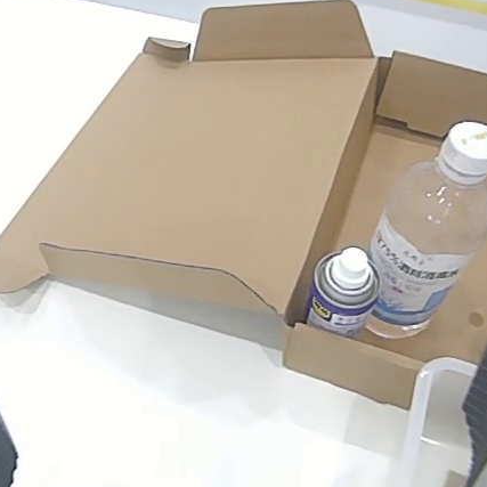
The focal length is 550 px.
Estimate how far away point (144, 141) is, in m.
0.524
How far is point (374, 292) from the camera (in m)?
0.346
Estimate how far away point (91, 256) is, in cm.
39.3
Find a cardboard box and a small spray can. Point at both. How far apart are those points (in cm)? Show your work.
Cardboard box: pixel (212, 177), depth ~ 47.0 cm
Small spray can: pixel (345, 282), depth ~ 33.9 cm
Difference in the image plane ~ 12.3 cm
Depth difference = 47.0 - 33.9 = 13.1 cm
Straight-line distance = sqrt(difference in the image plane**2 + depth difference**2) = sqrt(12.3**2 + 13.1**2) = 18.0 cm
